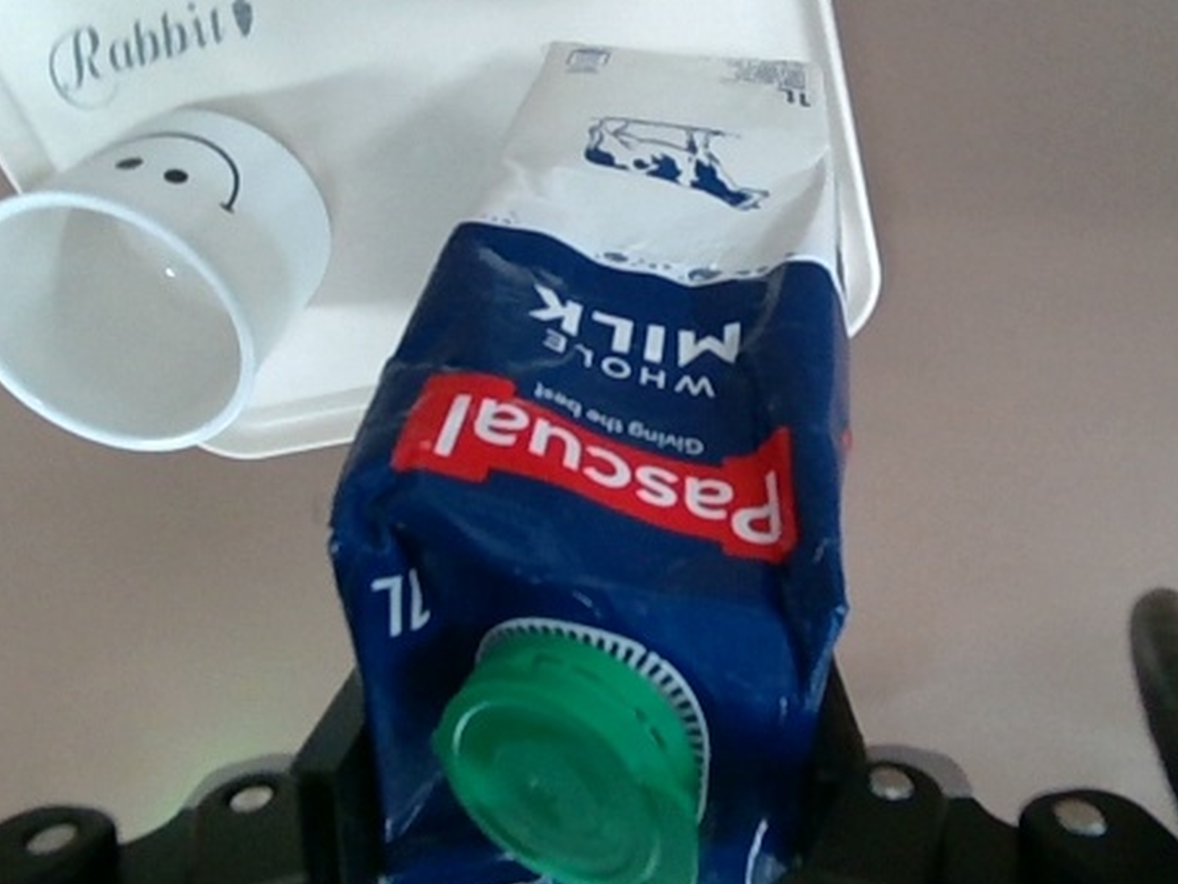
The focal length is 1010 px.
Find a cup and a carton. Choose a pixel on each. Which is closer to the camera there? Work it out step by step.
Cup: pixel (123, 303), depth ≈ 35.5 cm
Carton: pixel (608, 447), depth ≈ 13.0 cm
Comparison: 13.0 < 35.5
Closer to the camera: carton
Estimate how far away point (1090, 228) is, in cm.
36.1
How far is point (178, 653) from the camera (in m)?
0.526
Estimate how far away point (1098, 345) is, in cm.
38.6
